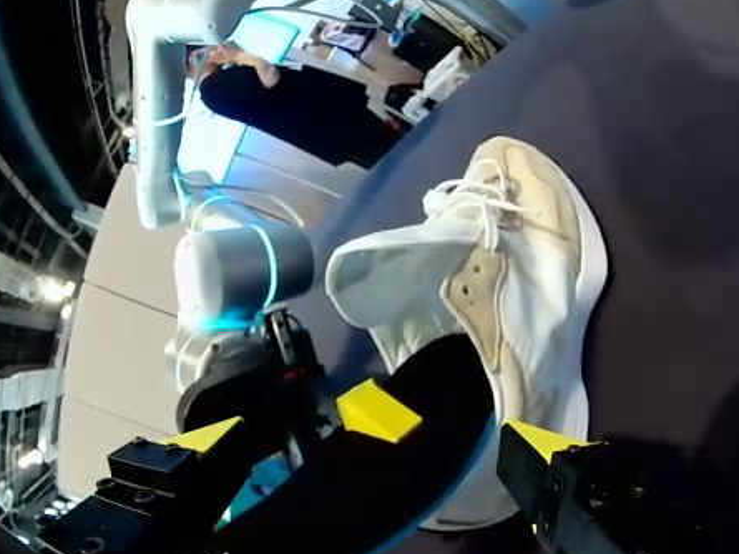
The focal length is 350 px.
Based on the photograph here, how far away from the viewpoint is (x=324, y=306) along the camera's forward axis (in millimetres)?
701

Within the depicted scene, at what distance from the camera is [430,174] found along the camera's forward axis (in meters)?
0.480

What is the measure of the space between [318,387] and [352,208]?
0.578 metres

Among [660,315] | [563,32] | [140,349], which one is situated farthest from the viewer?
[140,349]

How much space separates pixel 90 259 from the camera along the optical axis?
1.689 m

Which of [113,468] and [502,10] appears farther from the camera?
[502,10]

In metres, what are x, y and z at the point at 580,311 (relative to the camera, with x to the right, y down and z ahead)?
(0.119, 0.018, 0.173)

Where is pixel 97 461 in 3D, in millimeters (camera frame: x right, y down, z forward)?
(-1885, 1237, 1610)

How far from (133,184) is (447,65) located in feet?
7.260

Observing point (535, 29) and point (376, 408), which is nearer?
point (376, 408)

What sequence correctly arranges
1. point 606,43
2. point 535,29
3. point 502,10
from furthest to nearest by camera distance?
1. point 502,10
2. point 535,29
3. point 606,43

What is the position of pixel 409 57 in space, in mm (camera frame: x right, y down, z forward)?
(296, -1684, 2293)

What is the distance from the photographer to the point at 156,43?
0.384m

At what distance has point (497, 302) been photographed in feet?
0.543

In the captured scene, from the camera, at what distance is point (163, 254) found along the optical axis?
1923 millimetres

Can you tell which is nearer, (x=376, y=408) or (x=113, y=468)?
(x=113, y=468)

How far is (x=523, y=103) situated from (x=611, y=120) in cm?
13.6

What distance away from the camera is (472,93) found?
1.479 ft

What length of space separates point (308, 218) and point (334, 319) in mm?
1753

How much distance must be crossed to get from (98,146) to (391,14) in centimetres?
621.1

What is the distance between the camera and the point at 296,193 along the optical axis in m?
2.154

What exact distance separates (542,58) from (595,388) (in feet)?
1.209

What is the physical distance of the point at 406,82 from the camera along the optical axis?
2690 mm
